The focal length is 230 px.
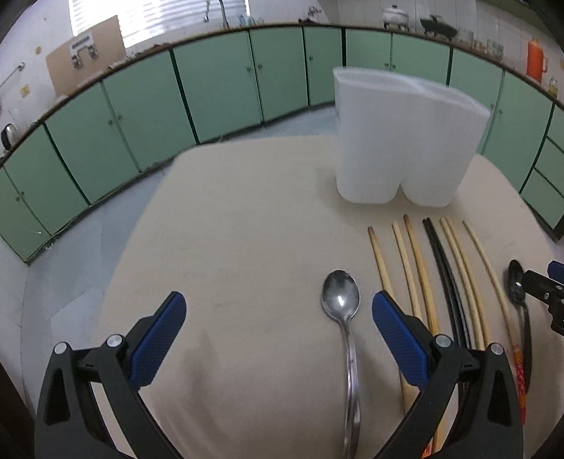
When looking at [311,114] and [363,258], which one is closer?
[363,258]

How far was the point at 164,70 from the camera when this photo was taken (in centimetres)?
91.7

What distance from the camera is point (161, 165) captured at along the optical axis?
134.3 centimetres

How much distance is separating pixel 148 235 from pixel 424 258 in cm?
27.4

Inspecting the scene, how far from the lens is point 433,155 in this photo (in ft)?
0.54

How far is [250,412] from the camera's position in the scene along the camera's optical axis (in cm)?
10.7

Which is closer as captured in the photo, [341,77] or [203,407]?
[203,407]

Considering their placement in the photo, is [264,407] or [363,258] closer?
[264,407]

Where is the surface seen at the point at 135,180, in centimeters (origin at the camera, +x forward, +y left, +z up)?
(127.5, 98.7, 33.2)

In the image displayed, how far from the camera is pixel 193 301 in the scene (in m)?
0.16

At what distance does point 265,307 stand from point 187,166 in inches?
9.52

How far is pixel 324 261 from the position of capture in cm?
17.7

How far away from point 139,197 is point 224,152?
113.0cm

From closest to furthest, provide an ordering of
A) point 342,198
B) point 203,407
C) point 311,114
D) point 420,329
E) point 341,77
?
1. point 420,329
2. point 203,407
3. point 341,77
4. point 342,198
5. point 311,114

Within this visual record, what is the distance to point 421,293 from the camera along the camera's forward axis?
0.485 ft

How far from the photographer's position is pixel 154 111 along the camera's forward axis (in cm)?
104.0

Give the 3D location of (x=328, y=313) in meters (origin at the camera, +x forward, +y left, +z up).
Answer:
(0.146, -0.032, -0.057)

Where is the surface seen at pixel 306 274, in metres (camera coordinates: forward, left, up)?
(0.171, -0.019, -0.034)

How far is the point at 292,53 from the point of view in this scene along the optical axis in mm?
1249

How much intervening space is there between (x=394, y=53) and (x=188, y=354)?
6.145 ft

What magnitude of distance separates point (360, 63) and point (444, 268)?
193.8 cm

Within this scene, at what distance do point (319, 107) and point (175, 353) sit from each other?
205.5 centimetres

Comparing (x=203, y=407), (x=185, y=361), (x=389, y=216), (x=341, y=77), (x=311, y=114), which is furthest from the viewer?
(x=311, y=114)
